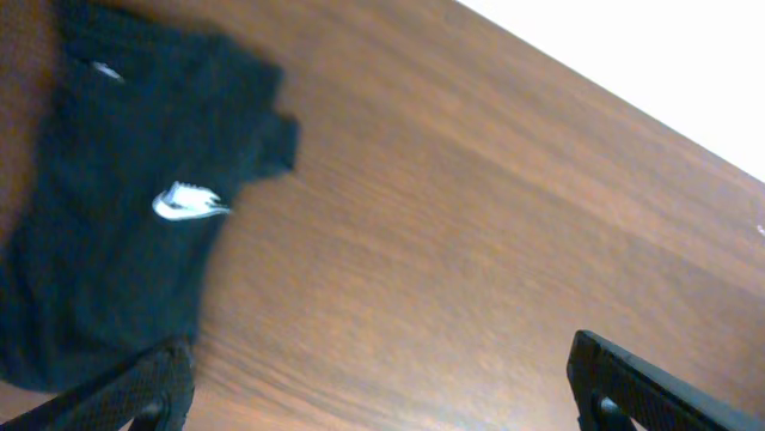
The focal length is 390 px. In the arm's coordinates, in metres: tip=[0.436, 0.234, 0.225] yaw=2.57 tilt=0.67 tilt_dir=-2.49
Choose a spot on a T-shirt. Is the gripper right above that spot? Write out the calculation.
T-shirt: pixel (108, 263)
Where the gripper would land: (307, 301)
Error right in the image ≈ -0.145 m
Error up in the image ≈ 0.027 m
Image right, in the arm's axes = (cos(yaw), sin(yaw)) = (cos(2.57), sin(2.57)) = (-0.841, 0.541)
Image up, in the arm's axes = (-sin(yaw), cos(yaw)) = (-0.541, -0.841)
Move = error right * image right + error up * image up = -0.145 * (-0.841, 0.541) + 0.027 * (-0.541, -0.841) = (0.107, -0.101) m
Target = tip + move = (0.436, 0.234) + (0.107, -0.101) = (0.543, 0.133) m
Distance to move = sqrt(0.107^2 + (-0.101)^2) = 0.147 m
Lined up (within 0.02 m)? 0.147 >= 0.02, so no
